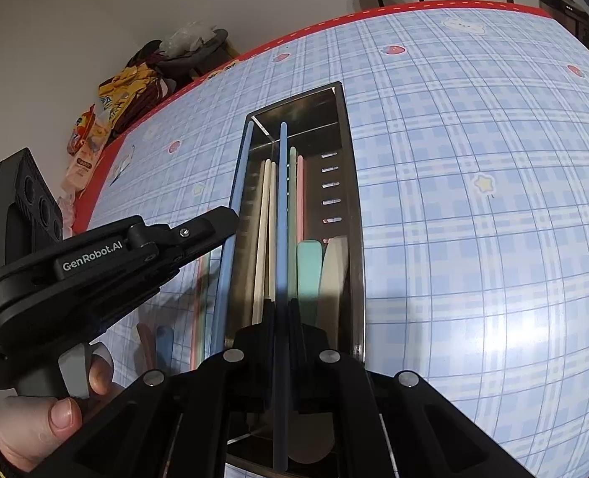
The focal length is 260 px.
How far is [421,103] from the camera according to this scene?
19.4 cm

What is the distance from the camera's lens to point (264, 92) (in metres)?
0.31

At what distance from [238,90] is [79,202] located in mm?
670

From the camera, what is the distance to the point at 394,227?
0.555ft

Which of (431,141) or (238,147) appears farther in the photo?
(238,147)

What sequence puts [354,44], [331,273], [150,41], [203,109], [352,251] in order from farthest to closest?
[150,41], [203,109], [354,44], [331,273], [352,251]

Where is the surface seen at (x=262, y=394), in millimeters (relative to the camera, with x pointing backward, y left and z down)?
(-66, 9, 46)

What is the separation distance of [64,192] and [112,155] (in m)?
0.31

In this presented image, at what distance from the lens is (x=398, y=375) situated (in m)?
0.07

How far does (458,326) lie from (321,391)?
109 mm

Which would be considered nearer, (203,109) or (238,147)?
(238,147)

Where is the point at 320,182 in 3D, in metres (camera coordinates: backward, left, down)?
(-0.210, -0.021, -0.047)

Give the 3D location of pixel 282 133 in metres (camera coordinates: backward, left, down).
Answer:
(-0.204, 0.009, -0.089)

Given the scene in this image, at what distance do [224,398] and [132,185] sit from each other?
0.46 meters

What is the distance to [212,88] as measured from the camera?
0.40 metres

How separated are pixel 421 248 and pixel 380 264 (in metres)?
0.03

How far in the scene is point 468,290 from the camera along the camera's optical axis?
0.13 meters

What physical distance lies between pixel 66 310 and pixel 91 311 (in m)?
0.02

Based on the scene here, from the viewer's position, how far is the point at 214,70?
0.45m

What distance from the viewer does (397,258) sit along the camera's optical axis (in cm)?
16.1

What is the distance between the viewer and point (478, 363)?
4.36 inches

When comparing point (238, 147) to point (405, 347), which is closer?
point (405, 347)

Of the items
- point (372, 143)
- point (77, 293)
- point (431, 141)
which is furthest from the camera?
point (372, 143)
